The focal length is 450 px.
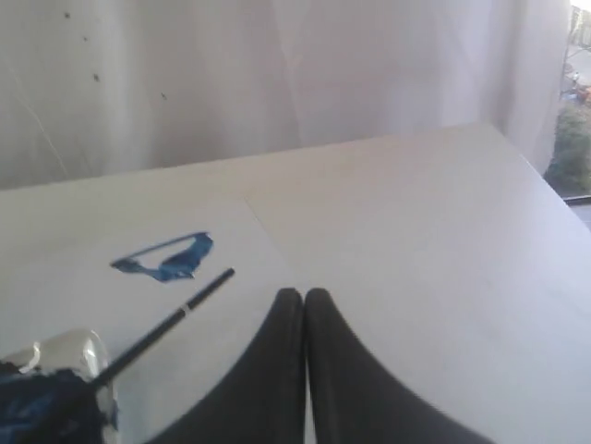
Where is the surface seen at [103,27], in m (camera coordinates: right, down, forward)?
(-0.295, -0.270, 0.710)

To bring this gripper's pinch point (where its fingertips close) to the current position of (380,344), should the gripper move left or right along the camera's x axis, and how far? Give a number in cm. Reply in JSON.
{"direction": "right", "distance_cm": 7.1}

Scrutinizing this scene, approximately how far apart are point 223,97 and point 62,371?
0.493m

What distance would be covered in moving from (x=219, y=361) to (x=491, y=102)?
619 mm

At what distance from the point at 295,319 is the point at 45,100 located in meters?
0.829

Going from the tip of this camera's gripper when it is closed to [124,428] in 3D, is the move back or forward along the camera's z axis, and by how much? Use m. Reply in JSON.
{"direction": "forward", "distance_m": 0.239}

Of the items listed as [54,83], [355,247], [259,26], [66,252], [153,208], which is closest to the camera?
[355,247]

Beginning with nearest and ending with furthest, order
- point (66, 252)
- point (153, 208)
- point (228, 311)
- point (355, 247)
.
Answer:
point (228, 311) → point (355, 247) → point (66, 252) → point (153, 208)

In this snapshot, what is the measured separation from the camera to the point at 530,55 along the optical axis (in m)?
0.722

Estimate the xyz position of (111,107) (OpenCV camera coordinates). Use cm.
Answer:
(-31.1, -16.0, 77.7)

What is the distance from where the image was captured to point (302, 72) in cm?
74.4

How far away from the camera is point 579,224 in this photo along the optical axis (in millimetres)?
465

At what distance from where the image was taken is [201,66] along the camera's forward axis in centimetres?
73.6

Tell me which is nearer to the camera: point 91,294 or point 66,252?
point 91,294

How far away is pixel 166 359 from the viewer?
1.348 feet

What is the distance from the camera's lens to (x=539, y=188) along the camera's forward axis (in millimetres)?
526

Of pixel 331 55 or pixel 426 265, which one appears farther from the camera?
pixel 331 55

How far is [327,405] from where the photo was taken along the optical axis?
70 millimetres

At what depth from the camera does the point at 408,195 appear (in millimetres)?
559

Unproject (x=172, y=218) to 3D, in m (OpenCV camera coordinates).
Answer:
(-0.163, 0.022, 0.607)

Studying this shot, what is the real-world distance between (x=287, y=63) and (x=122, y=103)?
287 mm

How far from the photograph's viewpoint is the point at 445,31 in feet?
2.313

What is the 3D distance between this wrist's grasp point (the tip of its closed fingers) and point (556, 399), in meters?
0.291

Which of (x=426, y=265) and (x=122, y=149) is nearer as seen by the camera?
(x=426, y=265)

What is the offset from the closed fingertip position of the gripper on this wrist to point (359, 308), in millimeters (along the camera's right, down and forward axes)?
(58, 64, 301)

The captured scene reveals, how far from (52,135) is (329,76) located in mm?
500

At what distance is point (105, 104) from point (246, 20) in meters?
0.280
